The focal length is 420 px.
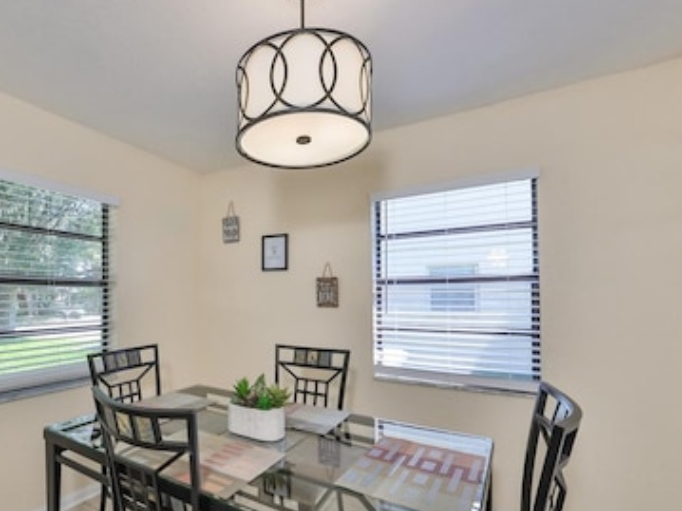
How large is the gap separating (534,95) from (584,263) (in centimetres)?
95

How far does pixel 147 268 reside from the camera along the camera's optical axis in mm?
2937

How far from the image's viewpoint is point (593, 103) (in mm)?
2570

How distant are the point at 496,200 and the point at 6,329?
2908 mm

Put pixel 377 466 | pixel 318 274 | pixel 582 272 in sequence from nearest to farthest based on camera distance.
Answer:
1. pixel 377 466
2. pixel 582 272
3. pixel 318 274

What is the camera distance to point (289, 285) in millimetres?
3112

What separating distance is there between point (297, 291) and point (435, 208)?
3.57ft

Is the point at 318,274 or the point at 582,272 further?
the point at 318,274

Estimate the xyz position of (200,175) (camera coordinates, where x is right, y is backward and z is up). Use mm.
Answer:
(-1303, -3570, 697)

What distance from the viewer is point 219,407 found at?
76.0 inches

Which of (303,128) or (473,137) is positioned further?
(473,137)

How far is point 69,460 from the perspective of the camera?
1.44 m

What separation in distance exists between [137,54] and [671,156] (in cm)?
258

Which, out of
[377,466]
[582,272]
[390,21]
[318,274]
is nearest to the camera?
[377,466]

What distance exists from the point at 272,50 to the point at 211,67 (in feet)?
2.95

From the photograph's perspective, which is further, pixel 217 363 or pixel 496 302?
pixel 217 363

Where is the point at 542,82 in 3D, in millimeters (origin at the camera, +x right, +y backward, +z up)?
(971, -2564, 879)

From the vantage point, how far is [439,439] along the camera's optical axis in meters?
1.75

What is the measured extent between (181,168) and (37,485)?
252cm

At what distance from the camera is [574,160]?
102 inches

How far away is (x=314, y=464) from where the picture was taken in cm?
141

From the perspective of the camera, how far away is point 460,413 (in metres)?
2.59

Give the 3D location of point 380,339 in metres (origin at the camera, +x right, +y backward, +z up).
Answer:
(0.20, -2.84, -0.57)
